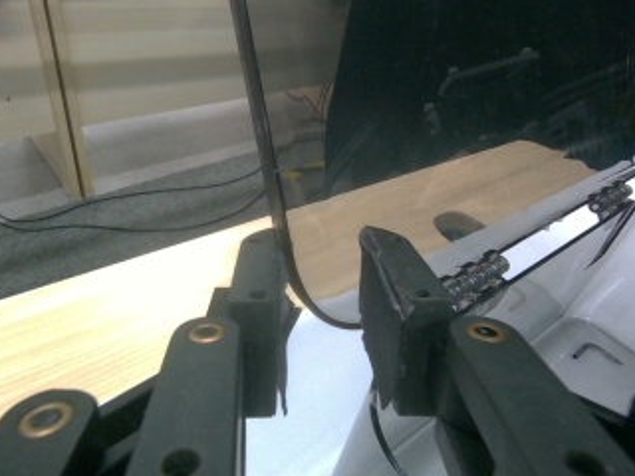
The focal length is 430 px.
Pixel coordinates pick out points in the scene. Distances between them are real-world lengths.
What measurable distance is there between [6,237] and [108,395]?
1.202 metres

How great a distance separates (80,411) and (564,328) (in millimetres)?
282

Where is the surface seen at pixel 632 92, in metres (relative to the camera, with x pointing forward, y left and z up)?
(0.220, -0.150, 0.070)

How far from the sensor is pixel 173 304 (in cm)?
25.0

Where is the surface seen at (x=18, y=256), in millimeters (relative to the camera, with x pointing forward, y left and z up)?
(1083, 800, -51)

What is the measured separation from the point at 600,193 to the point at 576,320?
0.111 metres

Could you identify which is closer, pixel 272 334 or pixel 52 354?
pixel 272 334

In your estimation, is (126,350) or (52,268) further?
(52,268)

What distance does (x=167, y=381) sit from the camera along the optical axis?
2.31 inches

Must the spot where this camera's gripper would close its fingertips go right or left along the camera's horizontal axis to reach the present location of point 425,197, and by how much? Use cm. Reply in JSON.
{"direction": "right", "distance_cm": 3.8}

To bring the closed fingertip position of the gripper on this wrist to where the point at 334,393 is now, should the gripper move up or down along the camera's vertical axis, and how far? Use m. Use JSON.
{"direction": "down", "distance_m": 0.066}

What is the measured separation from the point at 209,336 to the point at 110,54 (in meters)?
1.285

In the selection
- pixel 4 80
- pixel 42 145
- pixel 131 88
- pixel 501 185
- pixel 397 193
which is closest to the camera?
pixel 397 193

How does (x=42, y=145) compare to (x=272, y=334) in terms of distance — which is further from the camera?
(x=42, y=145)

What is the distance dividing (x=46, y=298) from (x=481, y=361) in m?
0.251

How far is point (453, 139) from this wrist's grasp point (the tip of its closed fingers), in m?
0.085

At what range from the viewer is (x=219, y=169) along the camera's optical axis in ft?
5.174

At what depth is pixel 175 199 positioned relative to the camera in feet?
4.576

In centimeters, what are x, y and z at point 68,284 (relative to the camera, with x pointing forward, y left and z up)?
(24.8, 15.1, -2.8)

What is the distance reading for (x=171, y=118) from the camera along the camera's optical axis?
1778 mm

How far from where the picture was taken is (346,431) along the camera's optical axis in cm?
19.2

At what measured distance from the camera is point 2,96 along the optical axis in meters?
0.977

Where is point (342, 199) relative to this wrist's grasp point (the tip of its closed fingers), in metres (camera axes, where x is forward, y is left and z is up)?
(0.009, -0.007, 0.018)

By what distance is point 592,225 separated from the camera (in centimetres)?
18.3

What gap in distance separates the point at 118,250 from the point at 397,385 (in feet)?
4.066

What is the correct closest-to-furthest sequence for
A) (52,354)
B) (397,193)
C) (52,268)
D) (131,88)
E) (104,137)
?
1. (397,193)
2. (52,354)
3. (52,268)
4. (131,88)
5. (104,137)

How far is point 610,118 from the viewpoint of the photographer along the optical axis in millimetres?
216
